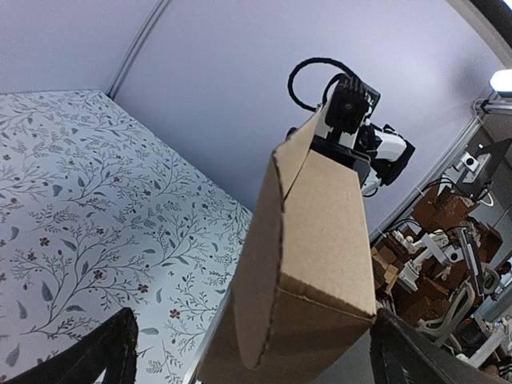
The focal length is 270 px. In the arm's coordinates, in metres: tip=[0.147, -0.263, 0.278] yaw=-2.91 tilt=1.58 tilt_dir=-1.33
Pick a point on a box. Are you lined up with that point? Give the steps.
Box: at (301, 306)
Spot straight below the gripper: (254, 329)
Offset right in the image ≈ 0.005 m
Offset up in the image ≈ 0.000 m
Image right, in the arm's axes = (cos(yaw), sin(yaw)) = (cos(-2.91), sin(-2.91)) = (-0.973, -0.230)
Image up, in the arm's axes = (-sin(yaw), cos(yaw)) = (0.230, -0.973)
Move = offset right × image right + offset up × image up = 0.005 × (-0.973, -0.230) + 0.000 × (0.230, -0.973) = (-0.005, -0.001) m
Target = tip + move = (0.147, -0.263) + (-0.005, -0.001) = (0.142, -0.264) m
Length of the move = √((-0.005)² + (-0.001)²) = 0.005 m
Lined up (within 0.02 m)? 0.005 < 0.02, so yes
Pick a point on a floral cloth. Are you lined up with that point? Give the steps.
Floral cloth: at (113, 224)
Spot straight below the gripper: (254, 329)
Offset right in the image ≈ -0.110 m
Offset up in the image ≈ 0.312 m
Image right, in the arm's axes = (cos(yaw), sin(yaw)) = (cos(-2.91), sin(-2.91)) = (-0.973, -0.230)
Image up, in the arm's axes = (-sin(yaw), cos(yaw)) = (0.230, -0.973)
Move = offset right × image right + offset up × image up = -0.110 × (-0.973, -0.230) + 0.312 × (0.230, -0.973) = (0.179, -0.278) m
Target = tip + move = (0.147, -0.263) + (0.179, -0.278) = (0.326, -0.541) m
Length of the move = √(0.179² + (-0.278)²) = 0.331 m
Lined up (within 0.02 m)? 0.331 ≥ 0.02, so no
